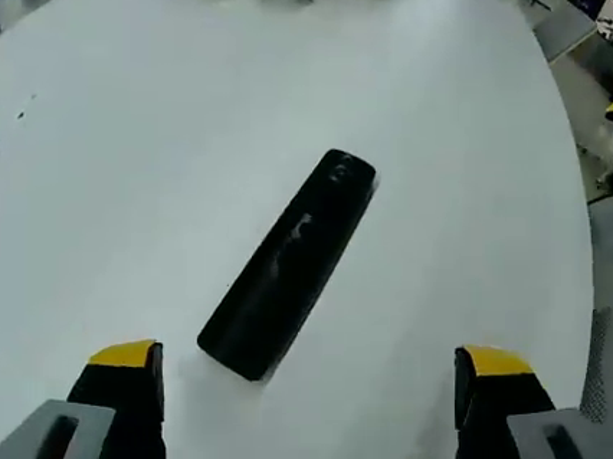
Input: Would a ruler show the long black remote control as wider than 2 cm?
Output: Yes.
